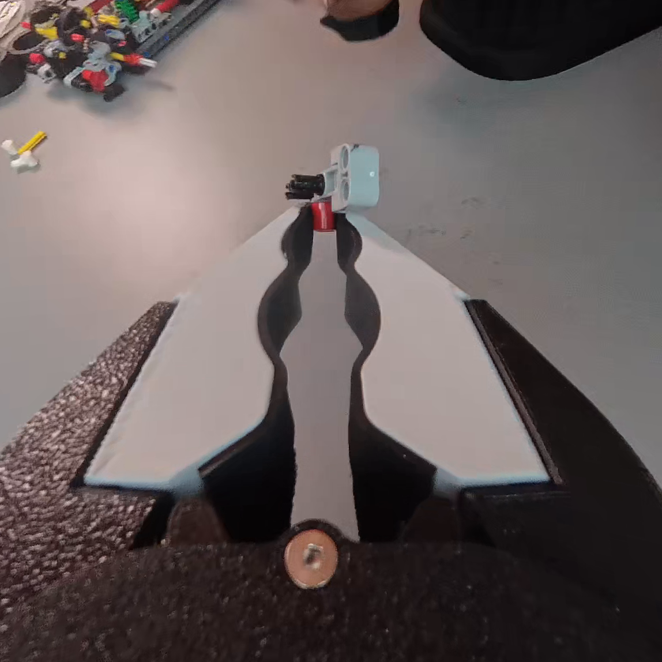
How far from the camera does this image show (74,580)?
5.6 cm

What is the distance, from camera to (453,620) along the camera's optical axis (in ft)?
0.171

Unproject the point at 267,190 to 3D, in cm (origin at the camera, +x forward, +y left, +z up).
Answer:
(26.8, 3.8, 8.5)

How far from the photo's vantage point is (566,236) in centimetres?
22.4

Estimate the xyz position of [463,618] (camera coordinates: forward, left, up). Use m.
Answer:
(0.052, -0.013, -0.028)

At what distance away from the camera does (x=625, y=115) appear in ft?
0.818

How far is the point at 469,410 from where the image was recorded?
0.251 ft

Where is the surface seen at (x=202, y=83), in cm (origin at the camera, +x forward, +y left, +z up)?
(32.4, 9.7, 18.6)

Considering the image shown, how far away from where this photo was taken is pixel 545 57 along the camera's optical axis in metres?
0.262

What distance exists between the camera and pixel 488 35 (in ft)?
0.885

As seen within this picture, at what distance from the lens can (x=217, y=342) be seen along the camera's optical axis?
0.286 ft

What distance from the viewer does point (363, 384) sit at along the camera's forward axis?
0.080 metres

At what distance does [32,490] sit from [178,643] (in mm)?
31
